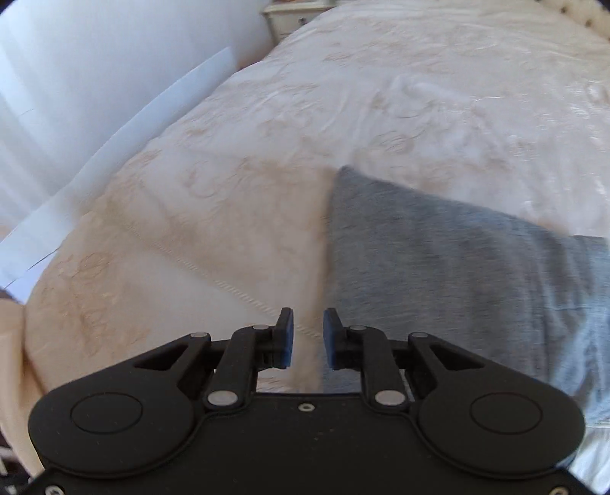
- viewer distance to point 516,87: 0.342 m
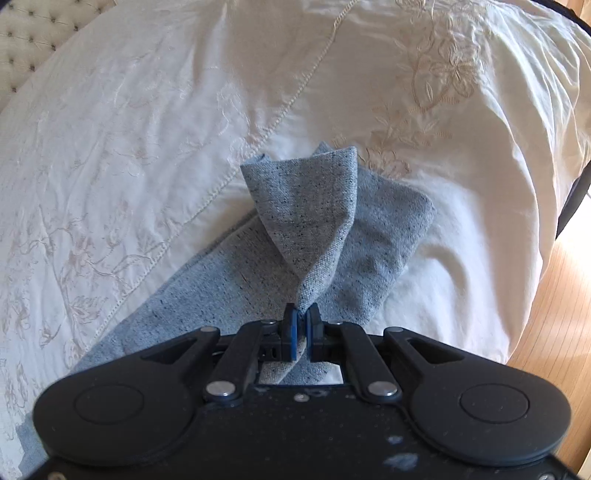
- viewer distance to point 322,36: 0.267 m
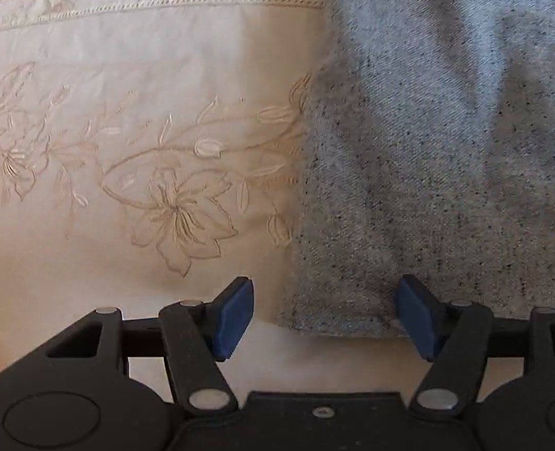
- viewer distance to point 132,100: 0.225 m
